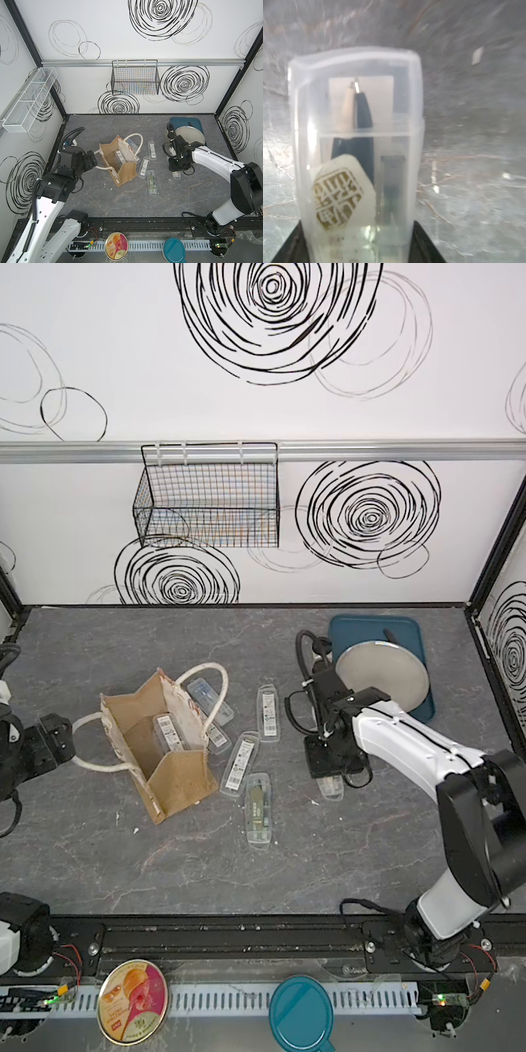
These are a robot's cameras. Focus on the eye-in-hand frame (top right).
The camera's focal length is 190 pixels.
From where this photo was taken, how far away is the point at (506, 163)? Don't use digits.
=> fifteen centimetres
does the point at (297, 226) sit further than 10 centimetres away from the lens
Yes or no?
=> no
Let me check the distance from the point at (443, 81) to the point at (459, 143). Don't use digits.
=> four centimetres
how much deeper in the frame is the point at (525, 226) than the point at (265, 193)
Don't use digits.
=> three centimetres
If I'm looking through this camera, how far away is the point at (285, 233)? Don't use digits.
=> sixteen centimetres
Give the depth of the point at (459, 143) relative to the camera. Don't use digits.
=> fourteen centimetres
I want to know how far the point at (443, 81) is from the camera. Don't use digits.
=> thirteen centimetres
